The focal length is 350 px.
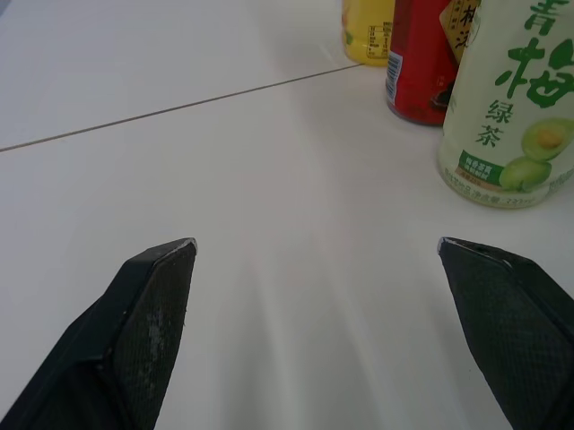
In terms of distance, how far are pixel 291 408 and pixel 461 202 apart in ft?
0.41

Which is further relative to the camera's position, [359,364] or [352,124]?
[352,124]

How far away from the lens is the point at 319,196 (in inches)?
7.39

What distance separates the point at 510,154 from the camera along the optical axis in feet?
0.50

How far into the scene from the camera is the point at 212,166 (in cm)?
21.4

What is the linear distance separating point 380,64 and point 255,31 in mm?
130

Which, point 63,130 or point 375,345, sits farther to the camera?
point 63,130

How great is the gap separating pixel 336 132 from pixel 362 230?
0.269 ft

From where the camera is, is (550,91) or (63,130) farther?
(63,130)

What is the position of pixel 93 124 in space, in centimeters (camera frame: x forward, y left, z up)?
(25.9, 14.3, 6.9)

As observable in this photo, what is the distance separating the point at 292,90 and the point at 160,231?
0.14 metres

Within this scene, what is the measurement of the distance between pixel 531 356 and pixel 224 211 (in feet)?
0.48

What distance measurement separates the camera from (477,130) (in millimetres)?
154

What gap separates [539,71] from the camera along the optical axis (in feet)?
0.41

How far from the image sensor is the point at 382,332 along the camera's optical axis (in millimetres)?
138

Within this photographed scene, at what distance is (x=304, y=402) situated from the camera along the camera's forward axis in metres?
0.13

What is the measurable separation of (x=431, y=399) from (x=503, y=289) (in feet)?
0.22

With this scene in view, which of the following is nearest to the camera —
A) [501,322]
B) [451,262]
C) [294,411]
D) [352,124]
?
[501,322]

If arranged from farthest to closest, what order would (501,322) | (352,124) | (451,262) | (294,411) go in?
(352,124) > (294,411) > (451,262) > (501,322)

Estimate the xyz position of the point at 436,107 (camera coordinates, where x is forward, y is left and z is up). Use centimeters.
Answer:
(20.7, -8.7, 6.4)

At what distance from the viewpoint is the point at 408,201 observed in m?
0.18

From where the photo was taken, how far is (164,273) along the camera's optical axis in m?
0.08

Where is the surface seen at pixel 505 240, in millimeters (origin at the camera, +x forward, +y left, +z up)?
(159, -98, -10)
